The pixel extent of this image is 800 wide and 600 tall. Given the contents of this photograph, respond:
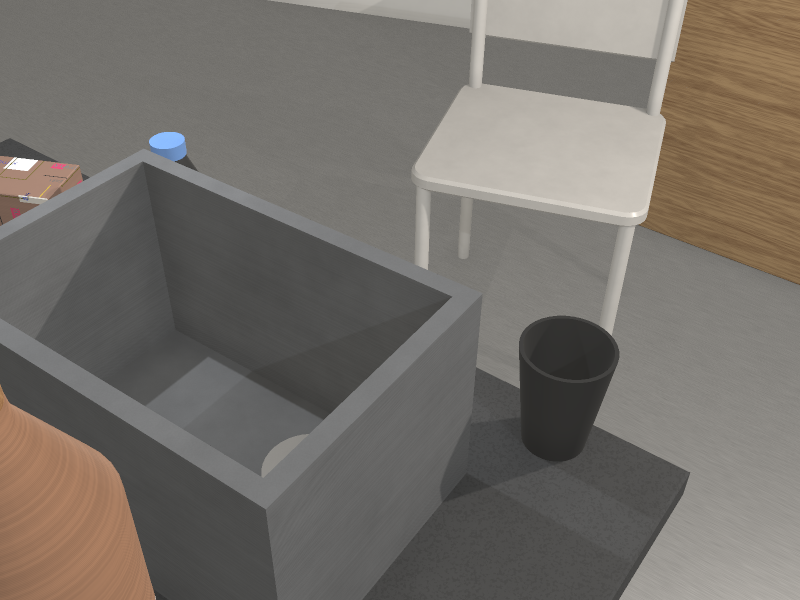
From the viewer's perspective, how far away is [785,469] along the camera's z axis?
5.647 ft

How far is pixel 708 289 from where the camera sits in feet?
7.046

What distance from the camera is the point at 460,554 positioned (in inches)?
23.84

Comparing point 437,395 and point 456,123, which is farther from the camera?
point 456,123

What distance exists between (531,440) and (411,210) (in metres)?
1.764

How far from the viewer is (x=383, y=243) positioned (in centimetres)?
227.7

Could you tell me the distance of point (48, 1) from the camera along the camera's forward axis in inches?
137.50

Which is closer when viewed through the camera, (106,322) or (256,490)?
(256,490)

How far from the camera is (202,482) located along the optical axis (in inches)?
17.73

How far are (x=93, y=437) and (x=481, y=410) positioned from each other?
31.3 centimetres

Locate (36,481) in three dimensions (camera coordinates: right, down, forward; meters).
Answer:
(-0.126, 0.063, 0.312)

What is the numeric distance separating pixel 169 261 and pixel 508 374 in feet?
4.193

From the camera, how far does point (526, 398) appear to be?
2.106 feet

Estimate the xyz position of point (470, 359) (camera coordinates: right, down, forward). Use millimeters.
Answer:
(45, 38, 577)

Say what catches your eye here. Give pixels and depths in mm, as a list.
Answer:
- cup [560, 401]: 618 mm

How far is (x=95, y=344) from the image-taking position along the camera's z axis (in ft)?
2.295

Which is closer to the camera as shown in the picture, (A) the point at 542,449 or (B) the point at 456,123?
(A) the point at 542,449

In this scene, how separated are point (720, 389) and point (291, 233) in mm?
1499
